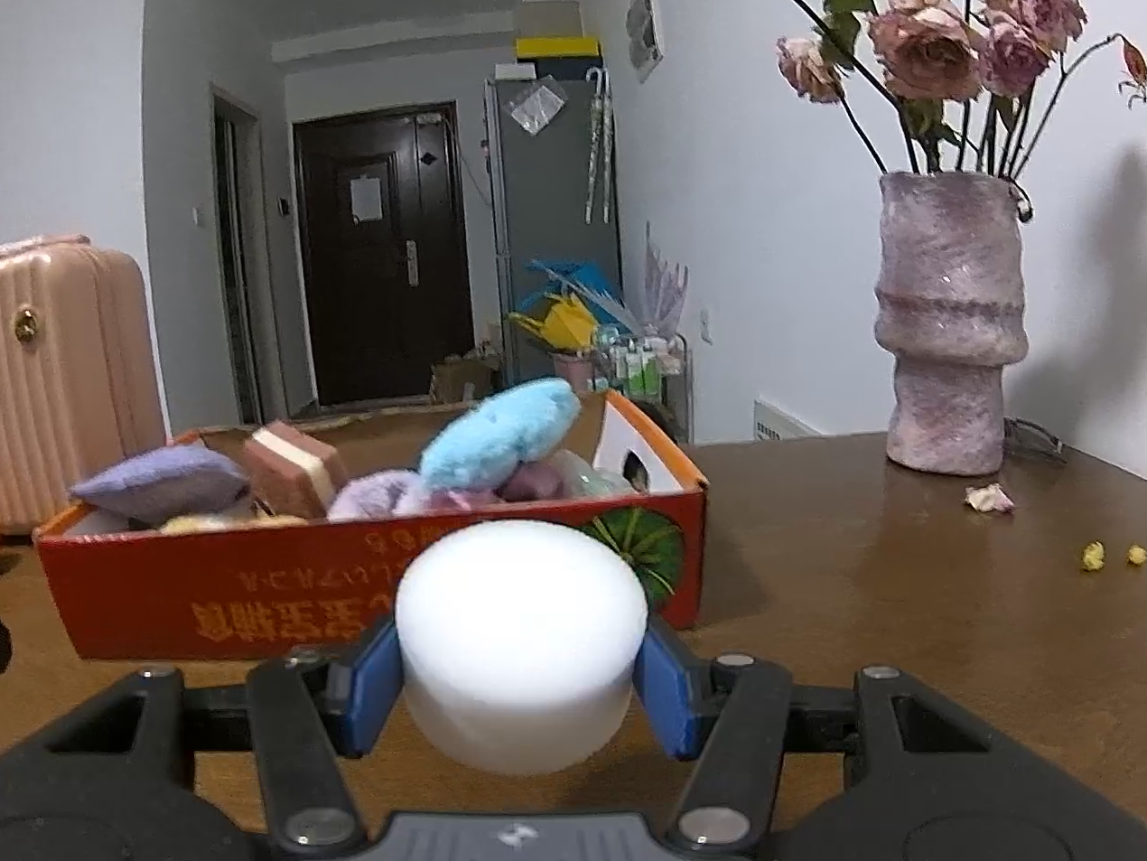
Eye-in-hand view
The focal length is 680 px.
- Which way should I slide the picture under the crop box to centre the box at pixel <249, 591>, right or left?
- right
- If the pale blue plush toy at pixel <520, 424> were picked up and set down right beside the white round foam sponge at pixel <520, 619>, would it have moved mostly toward the camera or away from the camera?
- toward the camera
- With the gripper at the image centre, which of its sides is more likely to bump the box at pixel <249, 591>, left or right?
- left
